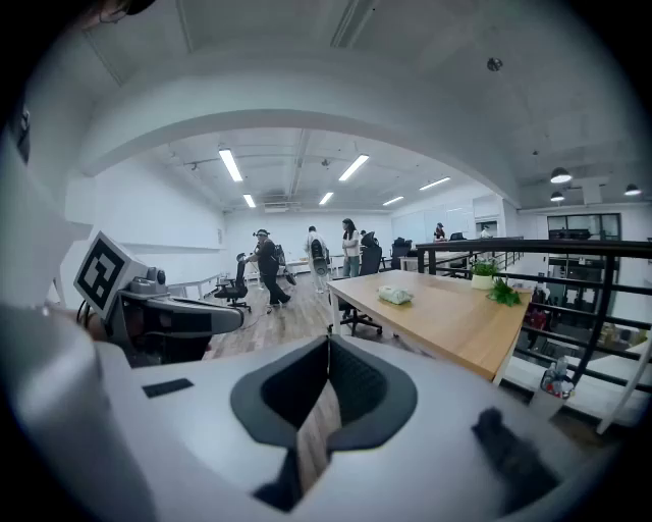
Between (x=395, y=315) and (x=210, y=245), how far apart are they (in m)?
5.54

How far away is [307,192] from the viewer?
561.3 cm

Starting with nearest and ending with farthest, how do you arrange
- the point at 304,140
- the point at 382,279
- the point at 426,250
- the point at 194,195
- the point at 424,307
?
the point at 424,307 → the point at 382,279 → the point at 426,250 → the point at 304,140 → the point at 194,195

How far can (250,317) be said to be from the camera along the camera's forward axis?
2.50m

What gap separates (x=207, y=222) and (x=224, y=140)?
2.87 m

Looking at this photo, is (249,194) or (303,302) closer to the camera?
(303,302)

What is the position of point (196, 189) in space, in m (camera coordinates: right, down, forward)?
(-3.733, -1.986, 3.272)

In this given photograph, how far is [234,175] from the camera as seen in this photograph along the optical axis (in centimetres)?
277.5

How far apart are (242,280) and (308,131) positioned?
3.24 meters

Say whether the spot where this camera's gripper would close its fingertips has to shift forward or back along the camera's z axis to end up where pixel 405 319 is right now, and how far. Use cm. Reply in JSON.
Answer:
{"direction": "forward", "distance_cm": 43.8}

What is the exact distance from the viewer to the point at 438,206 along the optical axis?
4.88m

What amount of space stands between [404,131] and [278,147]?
2753mm

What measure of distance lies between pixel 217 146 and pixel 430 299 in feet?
13.00

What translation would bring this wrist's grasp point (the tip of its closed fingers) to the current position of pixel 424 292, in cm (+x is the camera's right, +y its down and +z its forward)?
(56.4, 13.5, 70.9)

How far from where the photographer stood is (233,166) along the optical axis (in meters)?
2.44

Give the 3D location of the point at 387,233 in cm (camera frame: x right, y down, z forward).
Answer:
(238.6, -108.0, 607.9)

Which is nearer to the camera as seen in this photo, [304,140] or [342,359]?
[342,359]

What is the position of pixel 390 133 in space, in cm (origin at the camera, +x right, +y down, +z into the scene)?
(63.6, -132.8, 127.5)

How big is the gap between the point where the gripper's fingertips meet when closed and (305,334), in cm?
202.5

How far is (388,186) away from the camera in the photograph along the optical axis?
18.100 ft

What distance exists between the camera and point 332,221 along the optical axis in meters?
5.84

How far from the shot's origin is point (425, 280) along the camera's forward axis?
1031 mm

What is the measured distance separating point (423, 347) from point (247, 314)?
301.3 cm

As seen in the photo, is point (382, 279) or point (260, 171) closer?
point (382, 279)

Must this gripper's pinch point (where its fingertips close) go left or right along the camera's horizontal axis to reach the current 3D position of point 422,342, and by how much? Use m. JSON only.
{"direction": "right", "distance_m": 0.300}

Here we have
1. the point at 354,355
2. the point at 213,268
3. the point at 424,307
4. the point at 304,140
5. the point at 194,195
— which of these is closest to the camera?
the point at 354,355

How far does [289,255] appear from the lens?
5618 millimetres
